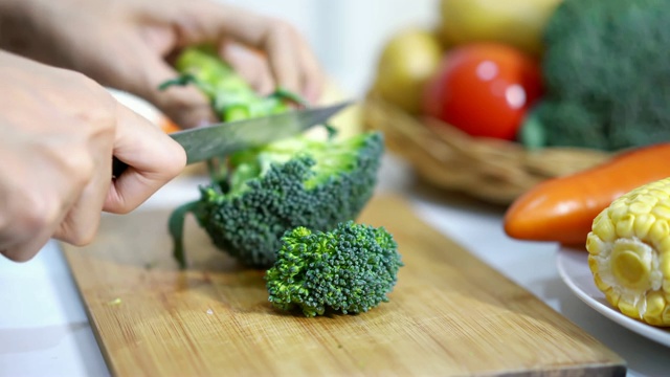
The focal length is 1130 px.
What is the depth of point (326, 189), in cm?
56.8
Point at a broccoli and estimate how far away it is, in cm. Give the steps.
Pixel: (284, 194)
Edges: (175, 238), (382, 152)
Apparent size = sqrt((382 - 175)**2 + (238 - 152)**2) = 224 px
Physical size ~ 11.4 cm
Distance = focal length * physical size / apparent size = 1130 * 11.4 / 224 = 57.5 cm
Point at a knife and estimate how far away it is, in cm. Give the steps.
Pixel: (244, 133)
Edges: (112, 164), (349, 104)
Apparent size = sqrt((349 - 112)**2 + (164 - 104)**2) = 244 px
Physical size ~ 12.6 cm
Distance = focal length * physical size / apparent size = 1130 * 12.6 / 244 = 58.4 cm
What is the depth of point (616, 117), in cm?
70.1
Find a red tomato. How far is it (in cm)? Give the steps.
Pixel: (484, 89)
Edges: (423, 98), (540, 81)
Apparent size = sqrt((540 - 423)**2 + (98 - 81)**2) = 118 px
Physical size ~ 7.7 cm
Distance = focal length * physical size / apparent size = 1130 * 7.7 / 118 = 73.7 cm
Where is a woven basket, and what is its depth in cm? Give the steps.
Pixel: (471, 156)
Edges: (364, 125), (605, 160)
Apparent size = sqrt((605 - 364)**2 + (160 - 125)**2) = 244 px
Physical size ~ 15.4 cm
Distance = focal length * physical size / apparent size = 1130 * 15.4 / 244 = 71.3 cm
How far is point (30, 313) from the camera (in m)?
0.563
